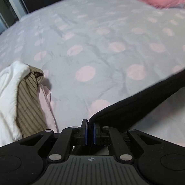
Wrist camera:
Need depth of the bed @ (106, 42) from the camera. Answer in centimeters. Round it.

49 cm, roughly.

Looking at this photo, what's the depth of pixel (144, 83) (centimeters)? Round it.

About 36 cm.

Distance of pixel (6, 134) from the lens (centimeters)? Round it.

The depth is 21 cm.

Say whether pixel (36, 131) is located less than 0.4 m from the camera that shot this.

Yes.

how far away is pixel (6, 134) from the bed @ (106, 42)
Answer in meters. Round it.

About 0.49 m apart.

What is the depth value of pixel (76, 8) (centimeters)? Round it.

Depth: 81 cm.

